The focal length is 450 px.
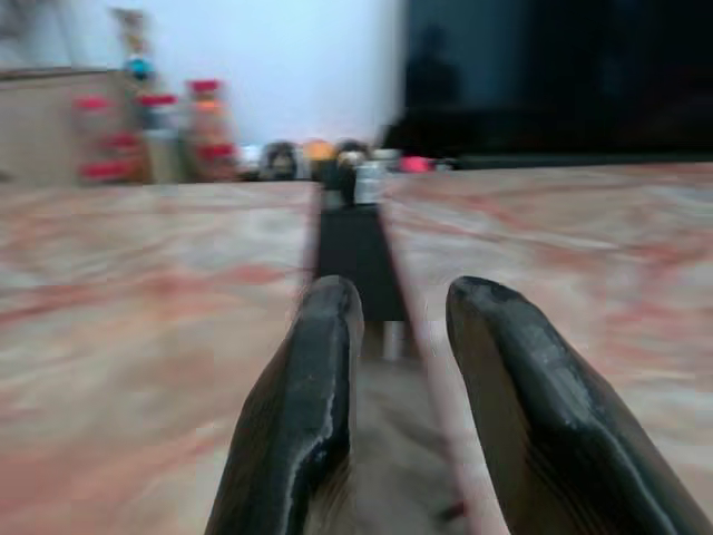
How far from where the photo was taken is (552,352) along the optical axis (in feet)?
0.212

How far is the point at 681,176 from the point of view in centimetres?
72.7

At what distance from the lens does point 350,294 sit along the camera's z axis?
0.282 feet

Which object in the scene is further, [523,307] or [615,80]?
[615,80]

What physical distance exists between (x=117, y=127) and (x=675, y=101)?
1049 millimetres

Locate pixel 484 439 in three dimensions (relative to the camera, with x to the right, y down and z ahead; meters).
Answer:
(0.022, 0.031, 0.079)

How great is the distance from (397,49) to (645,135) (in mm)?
513

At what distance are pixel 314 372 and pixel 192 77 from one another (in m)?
1.027

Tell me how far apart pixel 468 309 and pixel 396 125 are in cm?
91.9

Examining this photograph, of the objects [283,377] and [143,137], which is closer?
[283,377]

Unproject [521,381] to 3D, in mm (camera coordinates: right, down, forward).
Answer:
(23, 16, 62)

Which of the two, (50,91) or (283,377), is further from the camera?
(50,91)

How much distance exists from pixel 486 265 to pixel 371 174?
1.678 ft

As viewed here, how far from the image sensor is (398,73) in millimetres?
885

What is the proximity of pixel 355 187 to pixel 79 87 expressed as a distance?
52.6 cm

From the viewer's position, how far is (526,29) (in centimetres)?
79.3

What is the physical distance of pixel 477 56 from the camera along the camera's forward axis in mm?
818

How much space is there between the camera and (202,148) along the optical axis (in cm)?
88.9

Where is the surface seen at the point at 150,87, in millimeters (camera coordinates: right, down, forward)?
(-438, -375, 937)

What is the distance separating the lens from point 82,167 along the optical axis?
0.800 m

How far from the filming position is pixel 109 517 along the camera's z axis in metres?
0.168
